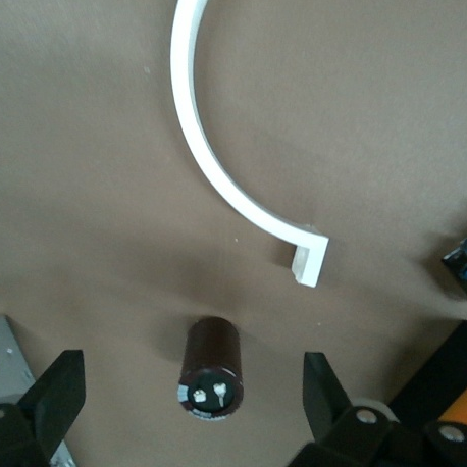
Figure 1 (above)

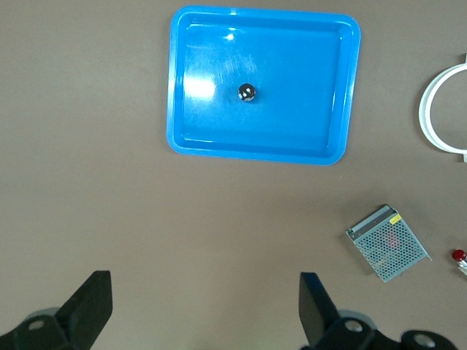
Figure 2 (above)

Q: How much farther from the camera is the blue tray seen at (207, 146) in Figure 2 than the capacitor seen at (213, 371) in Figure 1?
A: 17.3 inches
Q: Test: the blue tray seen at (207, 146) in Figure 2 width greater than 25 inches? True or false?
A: False
